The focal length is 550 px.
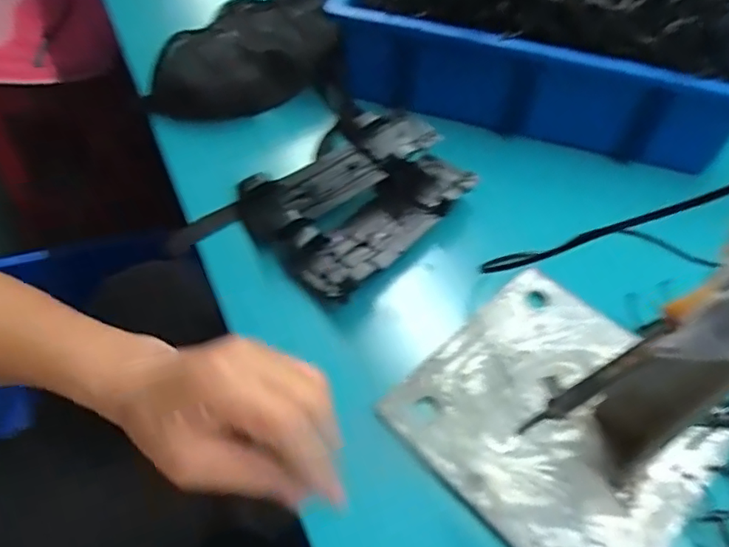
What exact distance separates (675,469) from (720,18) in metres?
0.399

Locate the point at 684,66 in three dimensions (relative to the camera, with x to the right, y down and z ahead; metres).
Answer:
(0.307, -0.199, 0.503)

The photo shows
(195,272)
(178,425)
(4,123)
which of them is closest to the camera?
(178,425)

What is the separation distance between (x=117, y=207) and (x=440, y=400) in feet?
2.925

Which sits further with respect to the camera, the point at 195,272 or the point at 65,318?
the point at 195,272

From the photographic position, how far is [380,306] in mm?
472

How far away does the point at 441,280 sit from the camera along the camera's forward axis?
1.594ft

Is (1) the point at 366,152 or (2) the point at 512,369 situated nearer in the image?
(2) the point at 512,369

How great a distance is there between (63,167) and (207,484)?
35.66 inches

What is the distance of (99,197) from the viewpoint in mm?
1057

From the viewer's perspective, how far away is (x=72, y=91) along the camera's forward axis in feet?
3.276

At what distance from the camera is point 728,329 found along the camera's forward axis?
21.8cm

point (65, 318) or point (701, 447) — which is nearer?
point (65, 318)

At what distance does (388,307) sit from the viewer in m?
0.471

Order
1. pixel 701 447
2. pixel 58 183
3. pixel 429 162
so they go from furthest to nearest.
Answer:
pixel 58 183 → pixel 429 162 → pixel 701 447

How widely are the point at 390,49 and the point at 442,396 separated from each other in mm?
349

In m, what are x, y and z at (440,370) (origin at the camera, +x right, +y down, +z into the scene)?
(0.059, 0.074, 0.424)

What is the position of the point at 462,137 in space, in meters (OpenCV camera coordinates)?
(0.108, -0.148, 0.587)

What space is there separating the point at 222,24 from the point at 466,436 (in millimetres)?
488

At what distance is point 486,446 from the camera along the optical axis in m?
0.388

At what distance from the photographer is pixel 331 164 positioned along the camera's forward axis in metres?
0.533

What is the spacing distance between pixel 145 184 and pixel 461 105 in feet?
2.304

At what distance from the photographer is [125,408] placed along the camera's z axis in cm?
28.2
